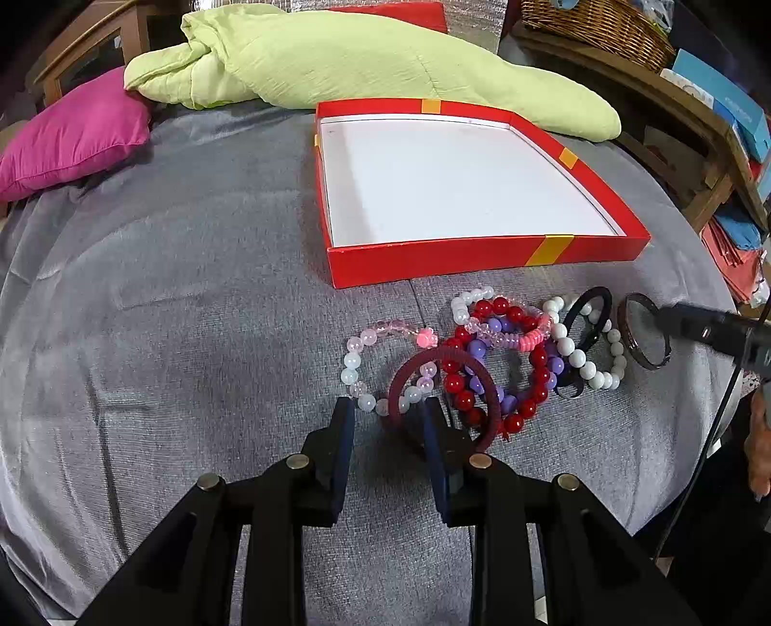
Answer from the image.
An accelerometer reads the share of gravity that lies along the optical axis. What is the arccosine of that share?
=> 33 deg
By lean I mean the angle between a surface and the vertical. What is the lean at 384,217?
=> 89 deg
